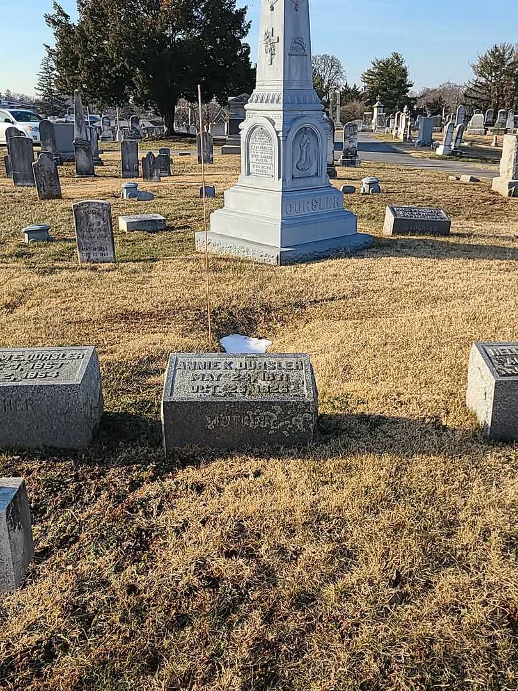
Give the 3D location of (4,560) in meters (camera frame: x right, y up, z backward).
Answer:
(-1.13, -0.96, -2.53)

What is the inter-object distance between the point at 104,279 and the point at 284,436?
5007mm

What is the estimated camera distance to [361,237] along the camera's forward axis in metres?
9.74

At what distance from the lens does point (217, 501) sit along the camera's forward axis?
3.37 m

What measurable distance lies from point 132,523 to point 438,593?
1679mm

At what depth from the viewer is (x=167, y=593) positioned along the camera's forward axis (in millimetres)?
2756

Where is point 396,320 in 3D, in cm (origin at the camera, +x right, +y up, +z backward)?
(149, 28, -618)

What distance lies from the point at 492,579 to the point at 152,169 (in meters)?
16.2

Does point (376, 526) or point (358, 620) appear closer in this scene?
point (358, 620)

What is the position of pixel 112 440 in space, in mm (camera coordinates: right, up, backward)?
(-1051, -680, -4062)

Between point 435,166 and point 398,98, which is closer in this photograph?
point 435,166

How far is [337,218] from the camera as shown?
372 inches

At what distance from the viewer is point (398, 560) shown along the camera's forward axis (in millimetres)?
2873

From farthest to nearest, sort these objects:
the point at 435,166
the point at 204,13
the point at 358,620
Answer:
the point at 204,13 → the point at 435,166 → the point at 358,620

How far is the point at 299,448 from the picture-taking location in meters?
3.83

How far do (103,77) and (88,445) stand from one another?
30.3 m

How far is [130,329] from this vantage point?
6156 millimetres

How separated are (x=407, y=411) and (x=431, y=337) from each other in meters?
1.55

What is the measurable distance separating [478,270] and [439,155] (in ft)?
67.4

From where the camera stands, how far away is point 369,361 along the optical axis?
203 inches

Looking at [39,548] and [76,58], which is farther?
[76,58]

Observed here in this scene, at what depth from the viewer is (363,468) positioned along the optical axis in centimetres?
361

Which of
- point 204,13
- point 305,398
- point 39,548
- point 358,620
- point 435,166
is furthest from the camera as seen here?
point 204,13
